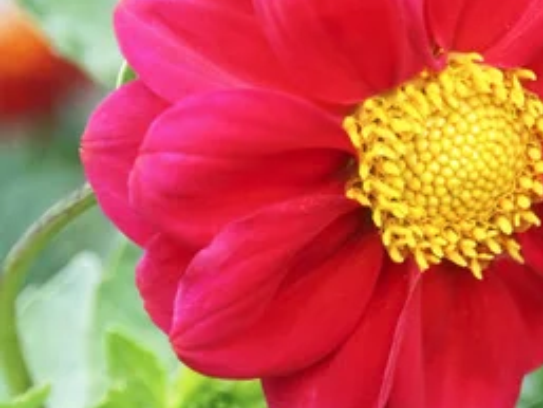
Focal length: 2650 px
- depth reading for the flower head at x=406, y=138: 0.32 metres.
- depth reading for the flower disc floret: 0.32 metres.
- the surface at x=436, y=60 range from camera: 0.32 metres.
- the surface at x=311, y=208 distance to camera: 0.31 metres.
